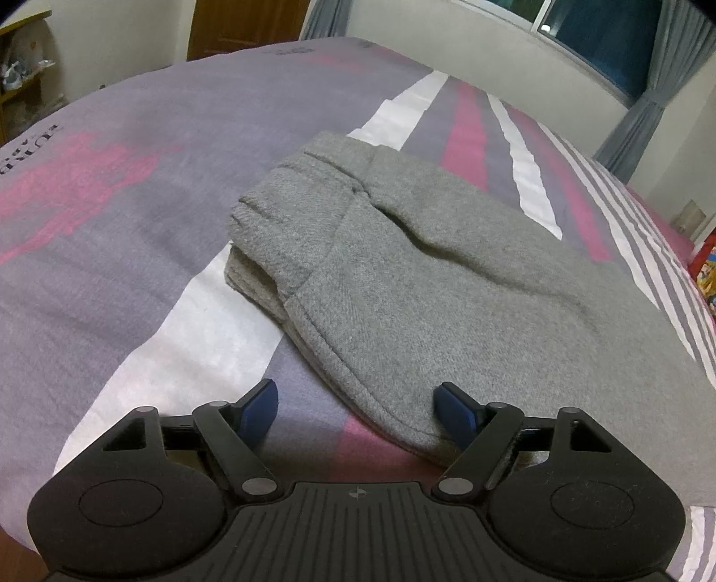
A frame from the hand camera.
Q: Length of the straight line joining the surface at (555, 280) and the striped bed sheet at (112, 223)? Reply in plain English.
A: The distance is about 27.8 cm.
Q: Which of the striped bed sheet at (112, 223) or the surface at (359, 57) is the shorter distance from the camera? Reply in plain English.
A: Going with the striped bed sheet at (112, 223).
Q: Let me check the distance from the surface at (323, 25) to the surface at (359, 57). Reply in plain English.
A: About 93.2 cm.
Q: how far between the surface at (531, 235) and the surface at (410, 283)
Reply in plain English.
A: 12.4 cm
